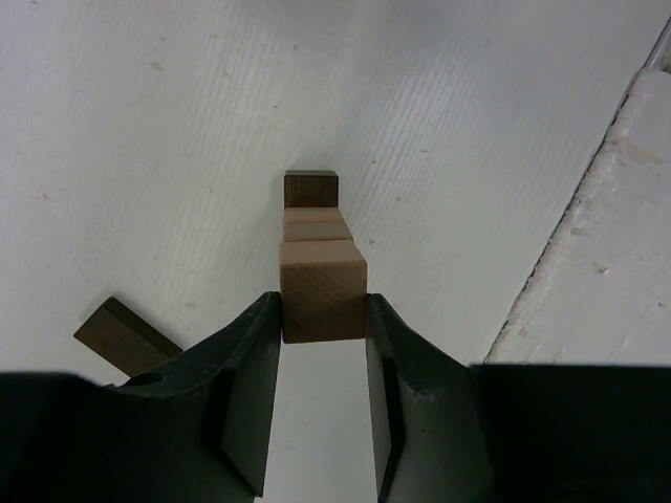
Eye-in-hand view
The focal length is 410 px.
Which of the light tan wood block near (322, 272) or the dark brown block near (115, 332) is the shorter distance from the camera?
light tan wood block
width of the light tan wood block near (322, 272), in inches? No need to be exact.
1
